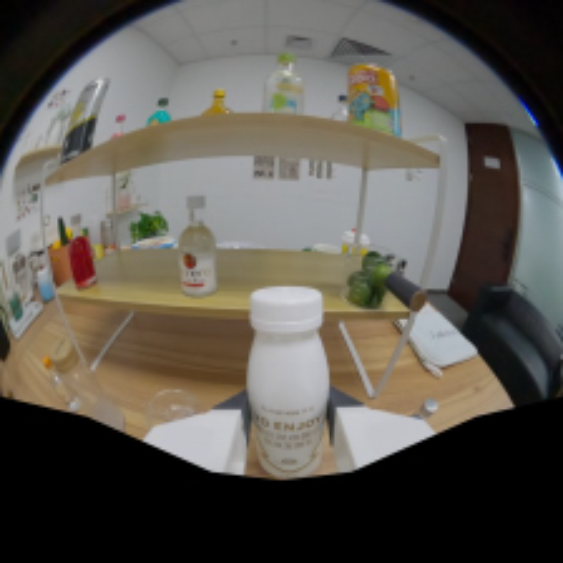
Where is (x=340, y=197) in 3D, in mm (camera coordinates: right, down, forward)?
(550, -801, 1892)

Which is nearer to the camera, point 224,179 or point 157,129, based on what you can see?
point 157,129

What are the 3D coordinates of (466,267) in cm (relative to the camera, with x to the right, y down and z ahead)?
(241.8, -20.2, 209.4)

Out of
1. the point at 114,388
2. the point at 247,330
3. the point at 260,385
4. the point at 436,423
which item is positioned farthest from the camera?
the point at 247,330

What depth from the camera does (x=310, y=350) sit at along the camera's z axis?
96 mm

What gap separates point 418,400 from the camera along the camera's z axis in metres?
0.26

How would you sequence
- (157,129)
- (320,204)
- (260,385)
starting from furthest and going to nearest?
(320,204) > (157,129) > (260,385)

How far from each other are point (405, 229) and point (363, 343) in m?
2.14

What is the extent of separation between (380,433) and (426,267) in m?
0.18

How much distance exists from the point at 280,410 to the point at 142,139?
228 millimetres

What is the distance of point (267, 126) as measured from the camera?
0.14 m

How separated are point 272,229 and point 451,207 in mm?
2214

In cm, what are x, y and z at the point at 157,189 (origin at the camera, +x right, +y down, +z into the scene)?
(-118.1, -88.7, 170.3)

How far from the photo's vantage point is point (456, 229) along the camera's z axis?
6.839ft

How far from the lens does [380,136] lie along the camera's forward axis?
13.7 cm

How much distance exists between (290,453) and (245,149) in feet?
1.07

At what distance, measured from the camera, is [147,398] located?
243 mm

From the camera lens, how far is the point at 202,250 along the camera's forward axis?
192 millimetres

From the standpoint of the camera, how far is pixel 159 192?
175.1cm

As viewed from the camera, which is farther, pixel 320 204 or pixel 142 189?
pixel 320 204

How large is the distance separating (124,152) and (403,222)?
2.42 m

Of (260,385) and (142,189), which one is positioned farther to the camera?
(142,189)

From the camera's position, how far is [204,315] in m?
0.20
